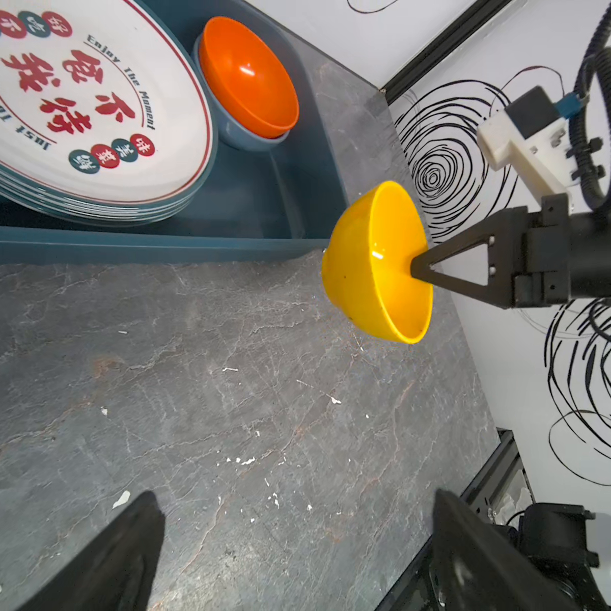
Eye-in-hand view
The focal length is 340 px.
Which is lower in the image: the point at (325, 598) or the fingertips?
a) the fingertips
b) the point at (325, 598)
b
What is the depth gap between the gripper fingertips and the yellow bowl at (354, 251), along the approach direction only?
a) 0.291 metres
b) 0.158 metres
b
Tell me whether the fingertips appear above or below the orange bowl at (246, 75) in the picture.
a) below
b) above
a
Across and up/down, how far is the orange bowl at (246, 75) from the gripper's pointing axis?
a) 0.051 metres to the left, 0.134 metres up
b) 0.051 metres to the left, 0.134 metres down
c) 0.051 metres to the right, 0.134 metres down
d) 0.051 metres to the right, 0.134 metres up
a
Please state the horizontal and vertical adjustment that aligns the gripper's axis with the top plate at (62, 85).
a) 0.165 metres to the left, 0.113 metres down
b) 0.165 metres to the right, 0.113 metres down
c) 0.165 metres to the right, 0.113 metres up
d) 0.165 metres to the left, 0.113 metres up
d
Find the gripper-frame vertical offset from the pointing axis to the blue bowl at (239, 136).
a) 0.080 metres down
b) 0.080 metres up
b
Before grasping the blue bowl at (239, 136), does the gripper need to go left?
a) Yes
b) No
a
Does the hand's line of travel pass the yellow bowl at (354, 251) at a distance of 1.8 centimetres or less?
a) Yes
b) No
b
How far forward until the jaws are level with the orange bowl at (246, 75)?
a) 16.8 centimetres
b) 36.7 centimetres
b
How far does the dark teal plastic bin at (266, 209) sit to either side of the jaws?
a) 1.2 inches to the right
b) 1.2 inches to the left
b
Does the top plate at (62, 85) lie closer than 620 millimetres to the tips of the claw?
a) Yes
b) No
a
